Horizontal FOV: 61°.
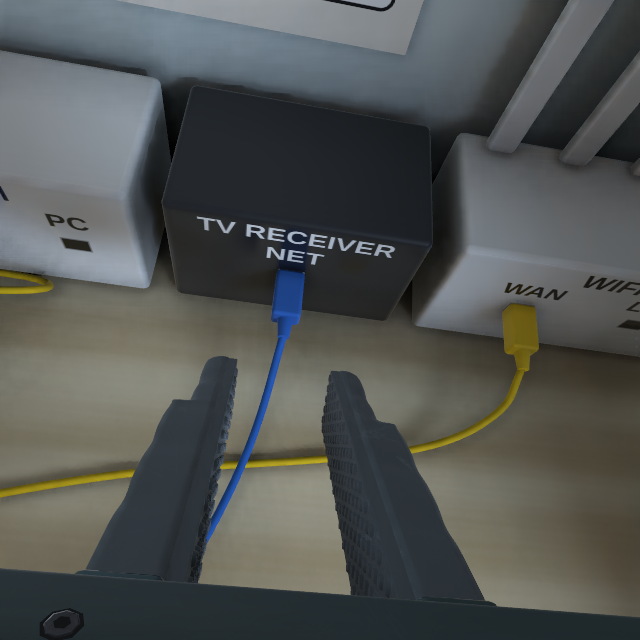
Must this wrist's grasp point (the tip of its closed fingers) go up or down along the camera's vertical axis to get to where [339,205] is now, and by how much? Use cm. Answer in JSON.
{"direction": "up", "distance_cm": 8.3}

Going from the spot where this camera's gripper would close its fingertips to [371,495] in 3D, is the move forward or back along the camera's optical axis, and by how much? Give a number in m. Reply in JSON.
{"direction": "back", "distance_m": 0.084}

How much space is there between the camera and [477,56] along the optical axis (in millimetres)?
266

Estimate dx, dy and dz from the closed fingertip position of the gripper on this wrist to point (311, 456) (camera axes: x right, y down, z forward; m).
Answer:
(0.011, 0.045, 0.083)

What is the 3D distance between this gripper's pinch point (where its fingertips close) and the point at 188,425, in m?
0.069

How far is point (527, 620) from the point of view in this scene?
0.075 metres

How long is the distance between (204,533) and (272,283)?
19.4 centimetres

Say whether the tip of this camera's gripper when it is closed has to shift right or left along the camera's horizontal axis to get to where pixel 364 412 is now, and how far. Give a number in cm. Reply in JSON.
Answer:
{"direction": "right", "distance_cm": 2.9}

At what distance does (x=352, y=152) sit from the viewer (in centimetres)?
27.5

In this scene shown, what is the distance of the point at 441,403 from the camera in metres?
0.317

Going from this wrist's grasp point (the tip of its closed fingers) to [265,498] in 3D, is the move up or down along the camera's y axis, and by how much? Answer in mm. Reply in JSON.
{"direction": "down", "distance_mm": 64}

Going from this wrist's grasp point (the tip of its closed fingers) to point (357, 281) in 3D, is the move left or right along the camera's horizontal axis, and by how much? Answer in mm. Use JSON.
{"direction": "right", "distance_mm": 35}

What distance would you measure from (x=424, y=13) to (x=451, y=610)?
0.254 meters

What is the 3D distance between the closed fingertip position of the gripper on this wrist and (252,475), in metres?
0.096

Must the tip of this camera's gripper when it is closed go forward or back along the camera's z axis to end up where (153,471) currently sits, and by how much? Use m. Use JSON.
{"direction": "back", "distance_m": 0.090}

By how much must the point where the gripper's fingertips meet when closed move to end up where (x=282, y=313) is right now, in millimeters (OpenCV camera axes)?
(-4, -31, 69)

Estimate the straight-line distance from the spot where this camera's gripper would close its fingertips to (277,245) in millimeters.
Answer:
89

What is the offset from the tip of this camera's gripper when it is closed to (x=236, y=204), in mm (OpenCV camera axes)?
(-24, -82, 44)

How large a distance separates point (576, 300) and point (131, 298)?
9.90 inches

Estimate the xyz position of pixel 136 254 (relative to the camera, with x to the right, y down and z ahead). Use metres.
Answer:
(-0.097, -0.035, 0.285)
